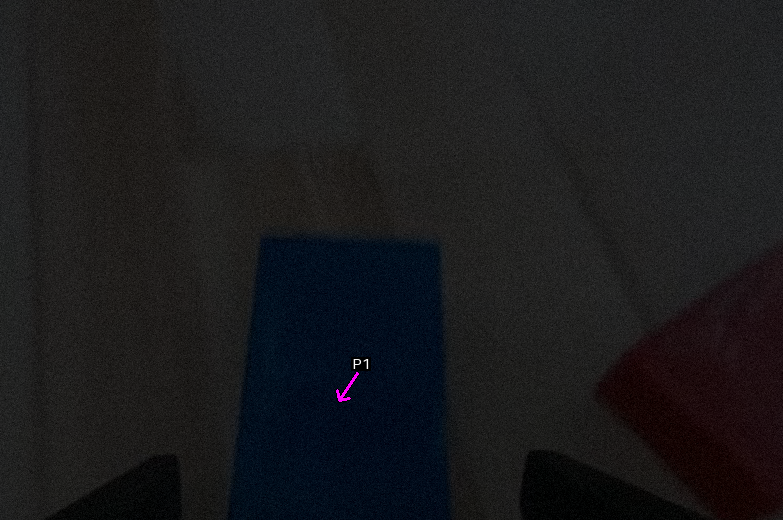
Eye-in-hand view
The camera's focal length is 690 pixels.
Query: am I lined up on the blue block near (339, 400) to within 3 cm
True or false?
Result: true
